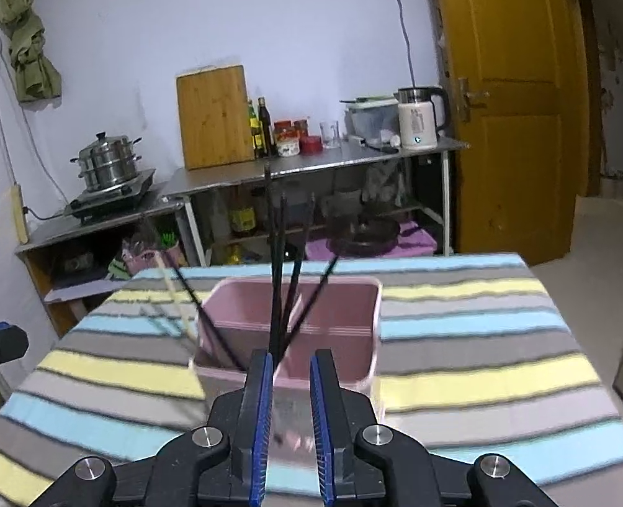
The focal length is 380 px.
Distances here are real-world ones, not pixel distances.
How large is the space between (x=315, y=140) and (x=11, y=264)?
4.468 feet

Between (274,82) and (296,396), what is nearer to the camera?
(296,396)

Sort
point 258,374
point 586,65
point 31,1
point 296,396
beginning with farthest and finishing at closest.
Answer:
point 586,65 > point 31,1 > point 296,396 > point 258,374

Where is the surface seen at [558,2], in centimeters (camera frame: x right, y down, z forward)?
(123.6, -123.5, 128.1)

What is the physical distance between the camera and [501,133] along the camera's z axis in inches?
59.28

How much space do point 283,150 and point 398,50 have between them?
0.765 meters

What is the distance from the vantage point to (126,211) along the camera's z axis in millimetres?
1267

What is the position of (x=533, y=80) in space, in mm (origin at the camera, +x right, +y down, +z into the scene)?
(1045, -806, 1431)

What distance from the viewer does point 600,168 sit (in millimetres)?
2565

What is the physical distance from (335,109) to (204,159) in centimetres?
64.0

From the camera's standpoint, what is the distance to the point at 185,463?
0.216ft

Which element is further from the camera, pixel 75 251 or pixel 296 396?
pixel 75 251

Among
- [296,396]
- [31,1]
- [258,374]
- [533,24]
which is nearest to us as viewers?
[258,374]

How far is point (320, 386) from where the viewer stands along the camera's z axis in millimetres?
100

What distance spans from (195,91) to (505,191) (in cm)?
147.6

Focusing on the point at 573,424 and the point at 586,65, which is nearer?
the point at 573,424

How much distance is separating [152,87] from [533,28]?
1.781 meters

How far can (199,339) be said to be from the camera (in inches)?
11.99

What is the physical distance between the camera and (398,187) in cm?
168.7

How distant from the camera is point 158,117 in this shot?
1.566 metres

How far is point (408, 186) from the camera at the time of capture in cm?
175.9

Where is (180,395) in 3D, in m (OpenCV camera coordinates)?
(-0.148, 0.161, 0.396)

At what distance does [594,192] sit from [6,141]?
398.8 centimetres
